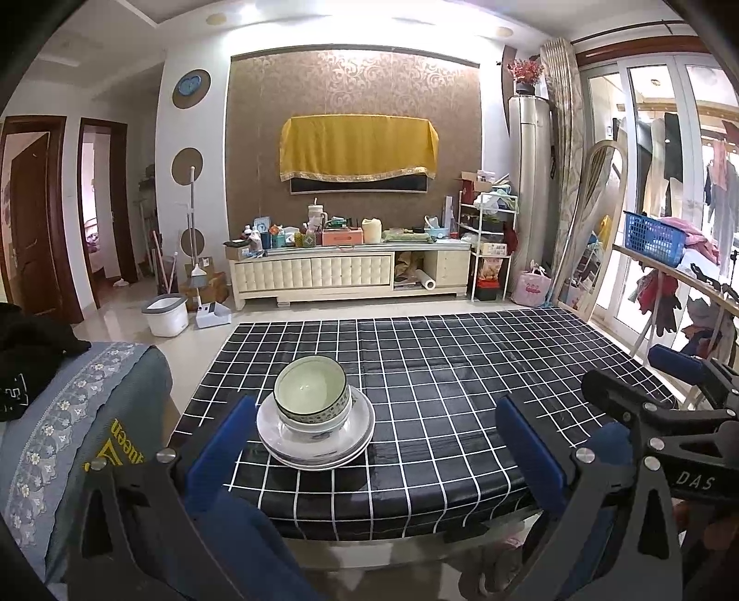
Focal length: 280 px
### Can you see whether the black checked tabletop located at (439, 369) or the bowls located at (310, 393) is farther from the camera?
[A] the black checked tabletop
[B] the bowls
[A]

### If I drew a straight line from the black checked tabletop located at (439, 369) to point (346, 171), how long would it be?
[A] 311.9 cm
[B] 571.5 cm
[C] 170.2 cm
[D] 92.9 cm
[C]

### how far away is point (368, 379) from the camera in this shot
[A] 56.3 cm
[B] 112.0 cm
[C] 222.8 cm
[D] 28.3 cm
[A]

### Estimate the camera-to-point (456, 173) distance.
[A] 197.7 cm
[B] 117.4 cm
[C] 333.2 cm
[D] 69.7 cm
[A]

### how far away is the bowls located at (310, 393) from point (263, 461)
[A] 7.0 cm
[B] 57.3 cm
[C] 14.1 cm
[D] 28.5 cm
[C]

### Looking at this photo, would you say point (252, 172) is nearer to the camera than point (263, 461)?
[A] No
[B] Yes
[A]

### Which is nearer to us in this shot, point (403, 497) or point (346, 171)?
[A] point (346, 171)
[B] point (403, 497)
[B]

